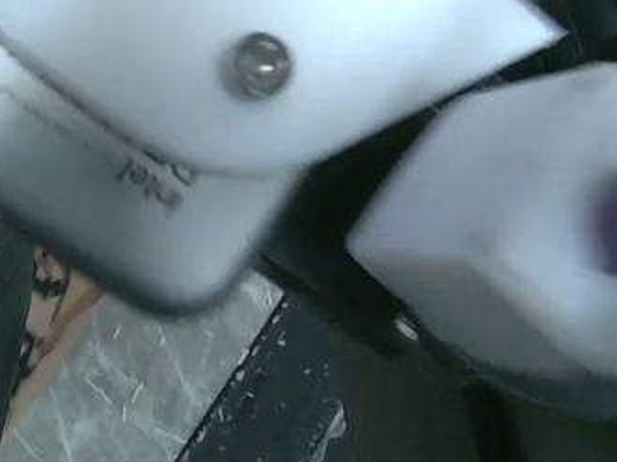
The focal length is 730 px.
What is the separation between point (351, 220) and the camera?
7.1 cm

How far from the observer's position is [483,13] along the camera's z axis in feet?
0.21

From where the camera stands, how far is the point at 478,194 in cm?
5.6

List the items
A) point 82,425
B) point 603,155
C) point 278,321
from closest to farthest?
point 603,155 < point 82,425 < point 278,321

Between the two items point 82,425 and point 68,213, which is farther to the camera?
point 82,425

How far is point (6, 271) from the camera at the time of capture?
0.408ft

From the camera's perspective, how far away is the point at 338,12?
59 millimetres

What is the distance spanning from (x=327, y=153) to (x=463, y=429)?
0.03m

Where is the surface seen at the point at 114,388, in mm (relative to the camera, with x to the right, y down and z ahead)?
(-98, 80, 370)

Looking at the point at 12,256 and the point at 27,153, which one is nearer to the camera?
the point at 27,153

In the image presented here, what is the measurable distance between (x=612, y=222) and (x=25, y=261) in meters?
0.12

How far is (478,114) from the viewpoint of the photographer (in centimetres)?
6.2

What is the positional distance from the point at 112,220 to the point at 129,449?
34.0cm

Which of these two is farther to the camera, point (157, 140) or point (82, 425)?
point (82, 425)

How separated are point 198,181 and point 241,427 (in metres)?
0.36

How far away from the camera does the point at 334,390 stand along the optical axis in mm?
436

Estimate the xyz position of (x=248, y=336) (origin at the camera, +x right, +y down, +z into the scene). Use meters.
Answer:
(-0.034, 0.058, 0.415)

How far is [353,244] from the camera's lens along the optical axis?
67mm

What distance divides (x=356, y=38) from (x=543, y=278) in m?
0.02

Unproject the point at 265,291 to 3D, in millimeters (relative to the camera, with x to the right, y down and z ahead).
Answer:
(-25, 34, 427)

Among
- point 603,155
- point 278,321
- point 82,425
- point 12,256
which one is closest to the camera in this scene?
point 603,155

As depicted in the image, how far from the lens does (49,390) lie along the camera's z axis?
0.35 m

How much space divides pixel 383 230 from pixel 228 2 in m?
0.02
